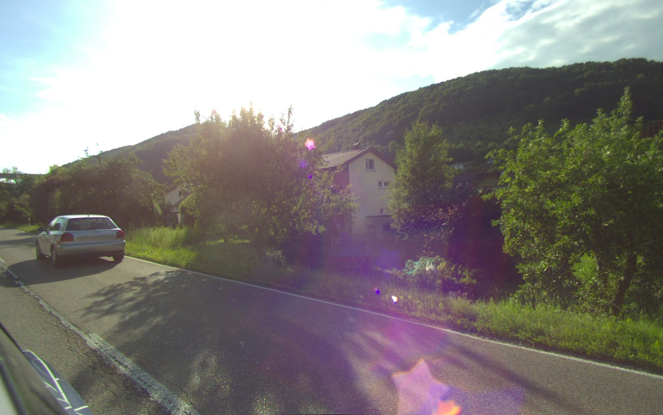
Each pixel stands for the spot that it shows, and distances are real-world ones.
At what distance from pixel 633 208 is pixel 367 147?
28.9 m

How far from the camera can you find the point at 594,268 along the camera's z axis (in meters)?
7.64

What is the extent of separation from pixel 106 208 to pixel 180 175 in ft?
63.3

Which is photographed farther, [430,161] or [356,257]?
[430,161]

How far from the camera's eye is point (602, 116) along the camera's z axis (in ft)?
25.9

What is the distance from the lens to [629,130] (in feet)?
23.7

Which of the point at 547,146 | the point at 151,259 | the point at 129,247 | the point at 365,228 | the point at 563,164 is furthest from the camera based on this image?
the point at 365,228

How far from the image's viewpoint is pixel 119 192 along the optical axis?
26524 millimetres

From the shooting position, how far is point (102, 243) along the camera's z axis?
845cm

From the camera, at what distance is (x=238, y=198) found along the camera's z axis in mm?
11511

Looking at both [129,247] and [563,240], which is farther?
[129,247]

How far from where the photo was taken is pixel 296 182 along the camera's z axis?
12582 mm

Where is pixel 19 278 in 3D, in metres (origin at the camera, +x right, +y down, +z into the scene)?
(-7.08, 1.62, 7.94)

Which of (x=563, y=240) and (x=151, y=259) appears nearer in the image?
(x=563, y=240)

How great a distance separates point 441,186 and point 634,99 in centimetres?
1165

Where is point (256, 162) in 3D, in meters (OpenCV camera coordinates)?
(-2.28, -1.38, 11.21)

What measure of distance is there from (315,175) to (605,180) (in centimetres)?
943

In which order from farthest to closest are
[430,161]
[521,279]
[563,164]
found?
[430,161]
[521,279]
[563,164]

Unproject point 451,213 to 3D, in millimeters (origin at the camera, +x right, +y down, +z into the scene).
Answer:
(6123, 334, 16888)

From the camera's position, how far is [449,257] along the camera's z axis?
51.0 ft

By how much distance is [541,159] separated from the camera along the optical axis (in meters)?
7.08

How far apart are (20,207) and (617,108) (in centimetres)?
7406

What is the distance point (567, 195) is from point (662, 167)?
1.30 metres
